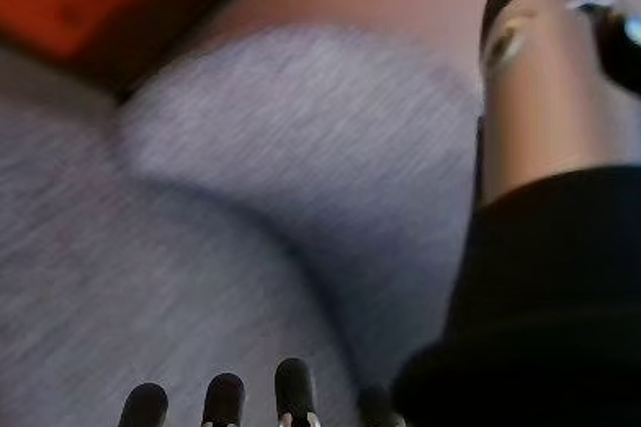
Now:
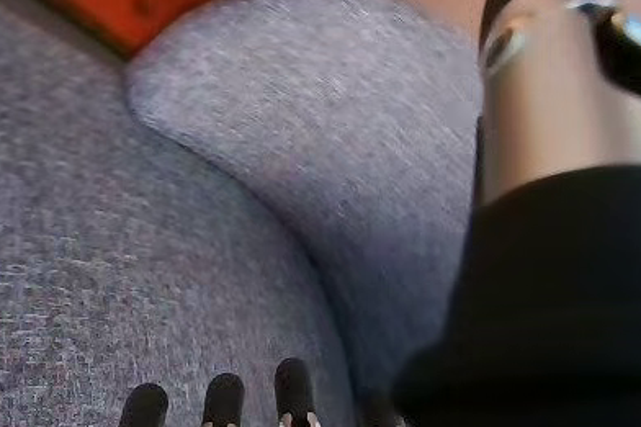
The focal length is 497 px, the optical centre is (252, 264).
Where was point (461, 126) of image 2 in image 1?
[409, 123]
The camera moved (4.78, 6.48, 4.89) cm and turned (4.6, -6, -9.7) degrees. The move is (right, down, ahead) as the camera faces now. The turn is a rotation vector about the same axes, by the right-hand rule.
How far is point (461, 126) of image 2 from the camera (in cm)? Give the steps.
Match in image 1: (409, 123)
Lens distortion: small
Corrected for the turn = (409, 123) rotated by (-4.6, 6, 9.7) degrees = (484, 194)
Shift in y = 194 - 126 = 68 px
Pixels from centre = 194 - 264 = -70 px
Depth = (focal length * move down - pixels from centre * move ahead) / shift = (497 * 6.48 - (-70) * 4.89) / 68 = (3220.56 - (-342.3)) / 68 = 3562.86 / 68 = 52.4 cm
